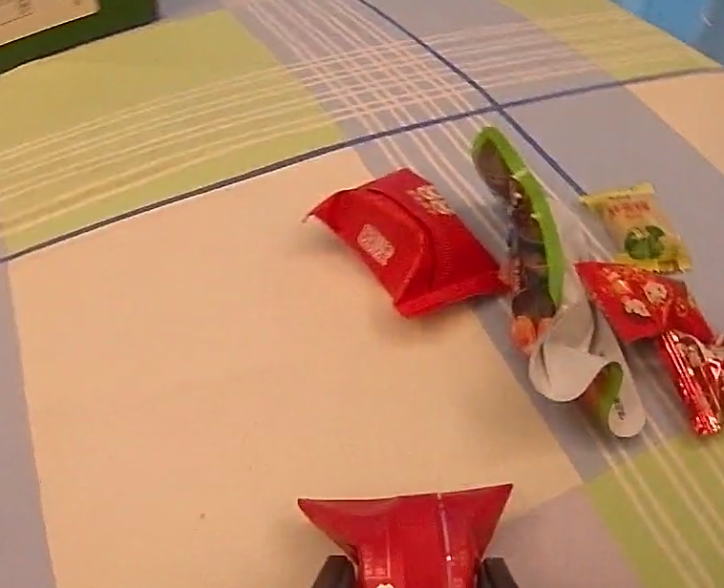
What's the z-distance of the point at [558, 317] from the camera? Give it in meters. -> The depth is 0.201 m.
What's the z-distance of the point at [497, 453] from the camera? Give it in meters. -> The depth is 0.195 m.
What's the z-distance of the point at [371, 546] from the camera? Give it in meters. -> The depth is 0.139 m.
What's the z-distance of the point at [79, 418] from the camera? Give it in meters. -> The depth is 0.205 m.
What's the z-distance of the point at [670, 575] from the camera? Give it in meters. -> The depth is 0.166 m.
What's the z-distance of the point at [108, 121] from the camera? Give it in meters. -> The depth is 0.318 m.
